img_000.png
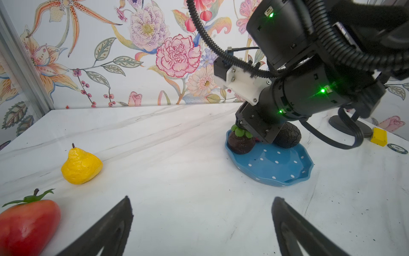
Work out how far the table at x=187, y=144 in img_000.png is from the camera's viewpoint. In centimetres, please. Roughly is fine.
36 cm
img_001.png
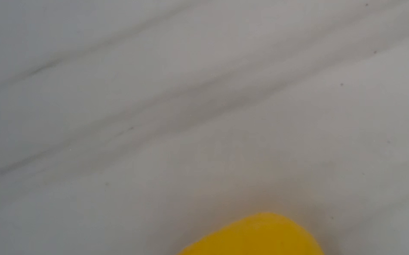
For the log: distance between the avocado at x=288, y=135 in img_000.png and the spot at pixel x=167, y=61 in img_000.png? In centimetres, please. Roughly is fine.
43 cm
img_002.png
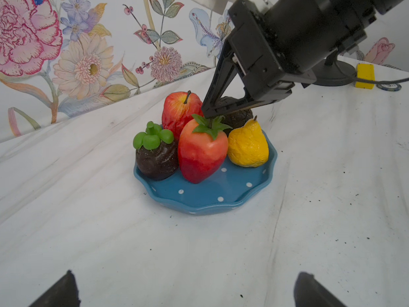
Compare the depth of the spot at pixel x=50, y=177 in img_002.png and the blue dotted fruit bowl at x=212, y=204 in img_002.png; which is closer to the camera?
the blue dotted fruit bowl at x=212, y=204 in img_002.png
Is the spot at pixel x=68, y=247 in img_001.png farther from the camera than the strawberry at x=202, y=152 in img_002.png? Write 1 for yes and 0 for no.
0
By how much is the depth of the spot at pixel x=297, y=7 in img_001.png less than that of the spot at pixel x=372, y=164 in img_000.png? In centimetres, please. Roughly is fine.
25 cm
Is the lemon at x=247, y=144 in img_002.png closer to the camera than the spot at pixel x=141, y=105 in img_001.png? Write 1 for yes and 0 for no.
0
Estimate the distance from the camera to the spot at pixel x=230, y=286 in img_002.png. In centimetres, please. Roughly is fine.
21 cm
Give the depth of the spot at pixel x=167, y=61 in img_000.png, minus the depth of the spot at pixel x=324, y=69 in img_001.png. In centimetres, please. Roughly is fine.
40 cm
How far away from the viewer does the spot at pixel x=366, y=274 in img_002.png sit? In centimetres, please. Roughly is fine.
21 cm
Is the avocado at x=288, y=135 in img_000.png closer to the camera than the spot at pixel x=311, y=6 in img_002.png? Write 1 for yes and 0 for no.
0
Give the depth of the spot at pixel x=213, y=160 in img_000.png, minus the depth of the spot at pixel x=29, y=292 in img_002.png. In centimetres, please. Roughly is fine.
12 cm
